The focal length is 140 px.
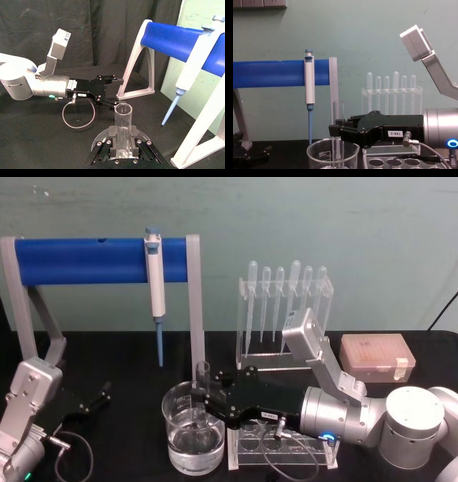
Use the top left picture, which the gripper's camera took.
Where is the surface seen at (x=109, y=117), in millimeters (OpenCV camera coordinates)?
(-8, 102, 432)

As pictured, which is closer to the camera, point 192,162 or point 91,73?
point 192,162

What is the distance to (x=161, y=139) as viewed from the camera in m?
0.38

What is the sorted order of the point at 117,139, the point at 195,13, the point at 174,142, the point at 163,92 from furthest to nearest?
the point at 163,92 > the point at 195,13 > the point at 174,142 > the point at 117,139

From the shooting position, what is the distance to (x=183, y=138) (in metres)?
0.38

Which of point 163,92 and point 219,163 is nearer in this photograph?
point 219,163

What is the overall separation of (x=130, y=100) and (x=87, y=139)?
0.23 meters

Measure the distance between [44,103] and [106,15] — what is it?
518mm

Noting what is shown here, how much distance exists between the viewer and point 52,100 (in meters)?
0.49

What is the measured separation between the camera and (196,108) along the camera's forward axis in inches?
30.46

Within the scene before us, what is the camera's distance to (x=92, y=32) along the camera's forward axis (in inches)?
28.48

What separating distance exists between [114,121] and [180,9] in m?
0.73

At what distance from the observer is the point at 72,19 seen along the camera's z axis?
0.66 m

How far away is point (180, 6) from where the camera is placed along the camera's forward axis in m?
0.75

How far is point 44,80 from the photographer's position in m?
0.33

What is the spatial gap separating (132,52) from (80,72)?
1.171ft

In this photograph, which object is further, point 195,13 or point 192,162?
point 195,13

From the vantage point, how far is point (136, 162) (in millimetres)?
95

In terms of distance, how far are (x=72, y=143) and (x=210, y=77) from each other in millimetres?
693

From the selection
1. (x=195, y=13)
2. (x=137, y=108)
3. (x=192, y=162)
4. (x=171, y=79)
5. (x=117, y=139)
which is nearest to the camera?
(x=117, y=139)

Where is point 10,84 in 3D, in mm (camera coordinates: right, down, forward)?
(-225, -2, 304)

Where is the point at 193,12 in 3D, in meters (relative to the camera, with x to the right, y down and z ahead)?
(0.419, -0.371, 0.706)

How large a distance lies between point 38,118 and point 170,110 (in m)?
0.36
